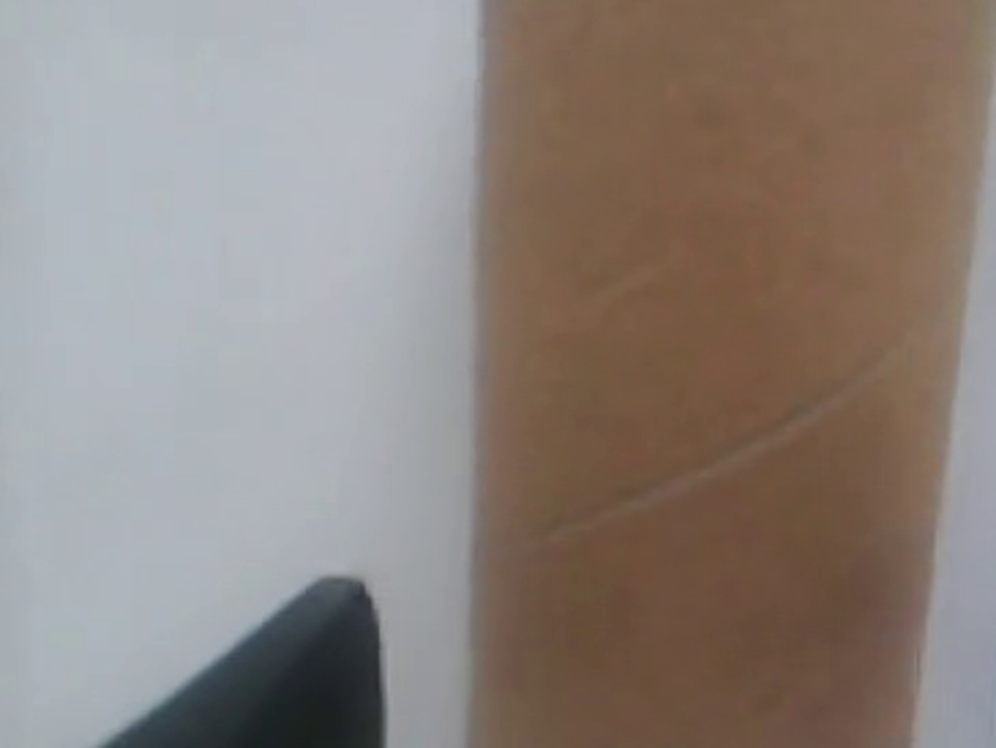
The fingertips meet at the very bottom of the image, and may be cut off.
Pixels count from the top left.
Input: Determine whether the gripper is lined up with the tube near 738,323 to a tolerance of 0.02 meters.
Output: Nope.
